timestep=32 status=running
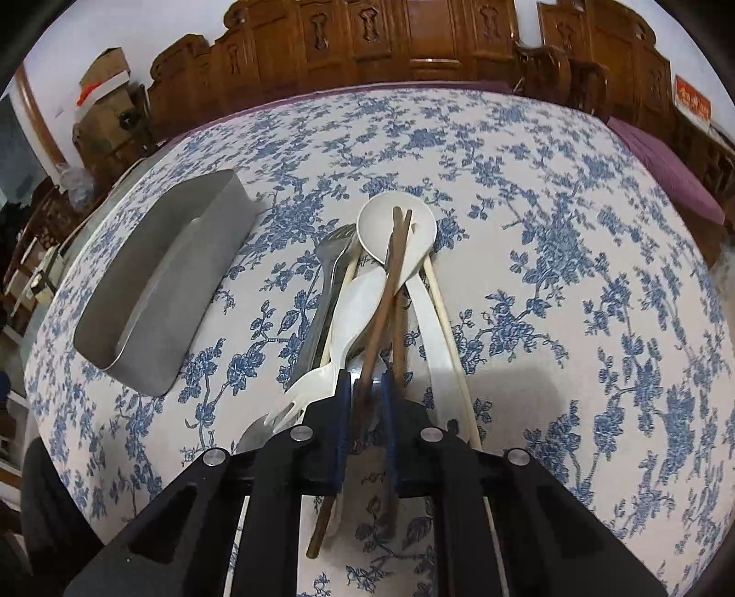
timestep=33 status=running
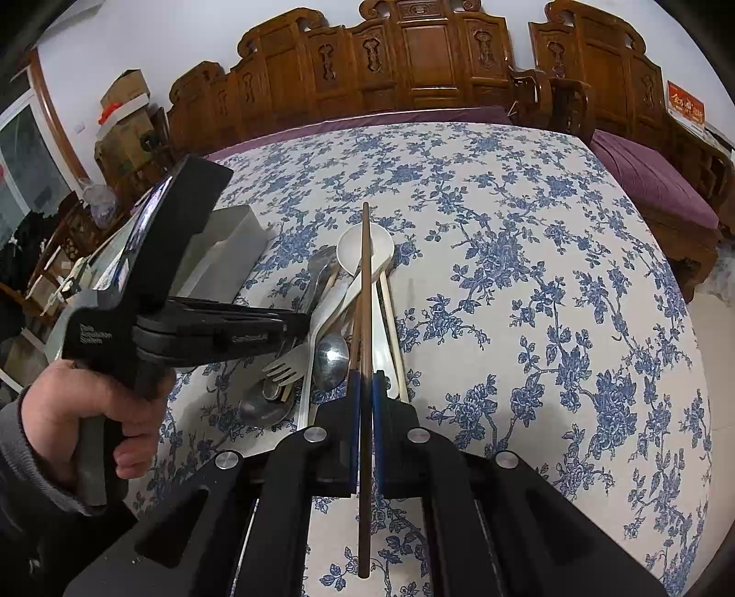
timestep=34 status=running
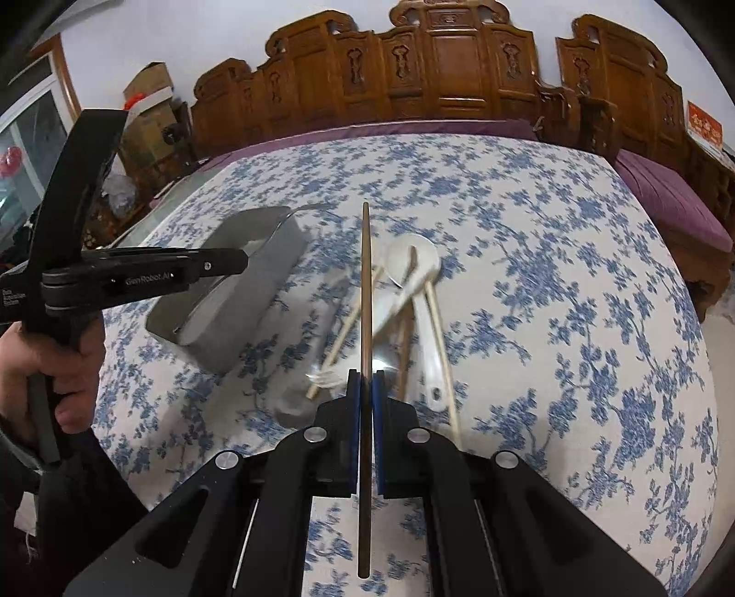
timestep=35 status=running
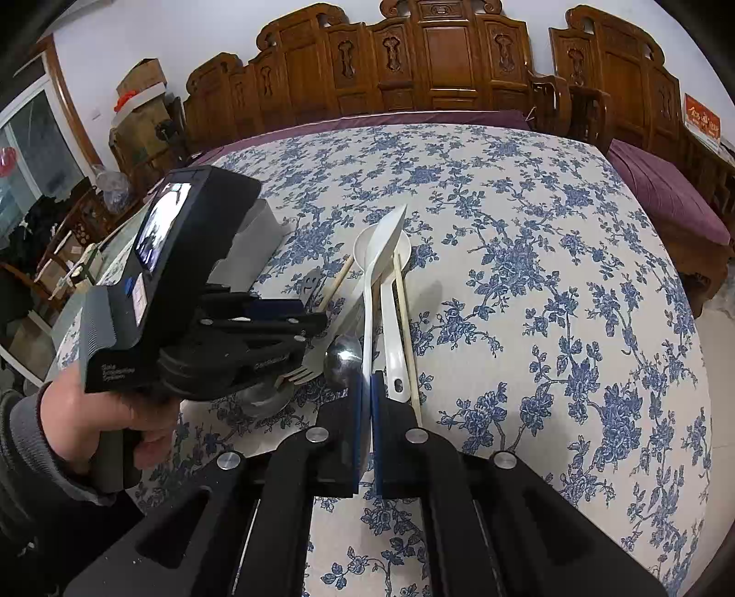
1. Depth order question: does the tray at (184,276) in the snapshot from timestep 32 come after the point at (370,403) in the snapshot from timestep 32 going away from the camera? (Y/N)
Y
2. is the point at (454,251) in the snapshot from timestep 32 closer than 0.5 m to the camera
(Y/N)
Y
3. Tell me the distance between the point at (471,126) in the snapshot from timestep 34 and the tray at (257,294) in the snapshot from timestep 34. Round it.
1.03 m
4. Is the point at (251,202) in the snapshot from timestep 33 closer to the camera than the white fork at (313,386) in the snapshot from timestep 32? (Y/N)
N
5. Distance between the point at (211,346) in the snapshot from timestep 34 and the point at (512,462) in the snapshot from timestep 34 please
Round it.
0.24 m
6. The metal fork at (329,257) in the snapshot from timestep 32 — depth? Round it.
0.20 m
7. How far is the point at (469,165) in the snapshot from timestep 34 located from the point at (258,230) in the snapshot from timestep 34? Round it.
0.36 m
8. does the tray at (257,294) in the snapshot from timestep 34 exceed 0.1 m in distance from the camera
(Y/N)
Y
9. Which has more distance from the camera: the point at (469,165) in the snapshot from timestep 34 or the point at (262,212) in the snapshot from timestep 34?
the point at (469,165) in the snapshot from timestep 34
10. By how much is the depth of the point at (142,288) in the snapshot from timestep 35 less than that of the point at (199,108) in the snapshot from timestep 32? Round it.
1.00 m
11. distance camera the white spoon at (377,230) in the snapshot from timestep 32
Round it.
0.20 m
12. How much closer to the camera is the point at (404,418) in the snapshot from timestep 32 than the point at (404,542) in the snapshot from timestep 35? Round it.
0.04 m
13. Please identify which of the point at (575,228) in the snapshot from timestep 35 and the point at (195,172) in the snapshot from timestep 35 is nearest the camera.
the point at (195,172) in the snapshot from timestep 35
